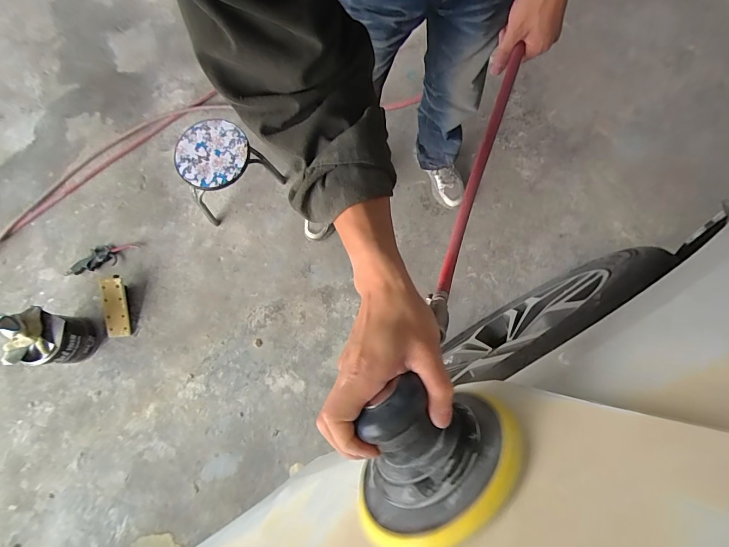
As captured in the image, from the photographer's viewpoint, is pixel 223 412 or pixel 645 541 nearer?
pixel 645 541

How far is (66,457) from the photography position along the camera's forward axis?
1140 millimetres

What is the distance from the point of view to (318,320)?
1219 mm

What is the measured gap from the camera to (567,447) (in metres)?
0.249

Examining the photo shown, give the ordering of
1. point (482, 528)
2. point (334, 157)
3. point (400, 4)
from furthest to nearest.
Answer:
point (400, 4)
point (334, 157)
point (482, 528)

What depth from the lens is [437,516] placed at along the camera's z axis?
250mm

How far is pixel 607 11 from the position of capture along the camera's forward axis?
1.365 meters

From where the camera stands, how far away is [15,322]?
99.9cm

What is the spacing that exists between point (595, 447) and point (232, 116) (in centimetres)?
151.5

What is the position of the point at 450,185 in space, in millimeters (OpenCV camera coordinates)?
(284, -290, 1227)

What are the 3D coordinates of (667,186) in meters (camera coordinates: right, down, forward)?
(1.026, -0.295, 1.255)

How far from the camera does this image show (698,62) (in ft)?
4.341

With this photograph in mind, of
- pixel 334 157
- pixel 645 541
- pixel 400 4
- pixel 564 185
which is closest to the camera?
pixel 645 541

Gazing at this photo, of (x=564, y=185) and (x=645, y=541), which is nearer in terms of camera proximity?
(x=645, y=541)

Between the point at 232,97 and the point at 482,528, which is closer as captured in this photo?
the point at 482,528

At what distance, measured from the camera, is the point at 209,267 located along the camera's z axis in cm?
126.8

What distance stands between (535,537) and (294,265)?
1.118m

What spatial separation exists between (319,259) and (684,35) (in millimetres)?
1533

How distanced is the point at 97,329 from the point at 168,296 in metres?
0.237

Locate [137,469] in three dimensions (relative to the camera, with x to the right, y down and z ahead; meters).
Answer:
(-0.698, 0.603, 1.142)

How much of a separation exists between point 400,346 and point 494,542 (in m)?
0.129

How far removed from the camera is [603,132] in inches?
51.59

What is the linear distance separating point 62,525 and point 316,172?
139.2 centimetres
